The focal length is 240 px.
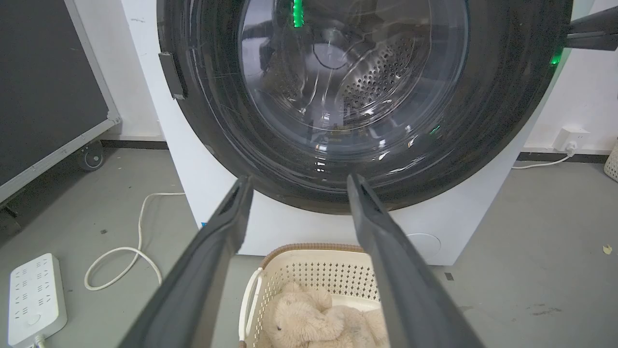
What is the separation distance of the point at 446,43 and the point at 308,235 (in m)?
0.430

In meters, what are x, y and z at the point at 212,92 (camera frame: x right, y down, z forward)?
(-0.137, -0.112, 0.342)

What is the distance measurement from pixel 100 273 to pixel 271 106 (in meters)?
0.642

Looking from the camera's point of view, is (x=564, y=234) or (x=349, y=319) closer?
(x=349, y=319)

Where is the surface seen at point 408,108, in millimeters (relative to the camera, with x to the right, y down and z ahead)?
(166, -99, 382)

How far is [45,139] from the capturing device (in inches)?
29.24

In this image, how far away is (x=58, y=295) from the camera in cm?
52.1

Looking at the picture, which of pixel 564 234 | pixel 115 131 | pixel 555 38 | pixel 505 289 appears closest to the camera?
pixel 555 38

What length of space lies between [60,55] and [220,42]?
887 millimetres

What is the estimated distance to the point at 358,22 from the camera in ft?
1.087

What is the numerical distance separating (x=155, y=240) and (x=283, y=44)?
2.142 feet

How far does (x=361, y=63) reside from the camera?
1.205 ft

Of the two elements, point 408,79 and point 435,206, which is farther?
point 435,206

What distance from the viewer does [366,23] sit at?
0.331 metres

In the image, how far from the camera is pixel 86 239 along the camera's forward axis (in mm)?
689

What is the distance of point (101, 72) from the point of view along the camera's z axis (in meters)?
0.921

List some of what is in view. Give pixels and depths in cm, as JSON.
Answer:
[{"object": "bear", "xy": [309, 318], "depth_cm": 37.7}, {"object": "door", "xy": [507, 121], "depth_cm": 30.3}, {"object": "basket", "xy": [314, 247], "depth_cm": 46.7}]

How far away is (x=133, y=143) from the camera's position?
3.659 feet
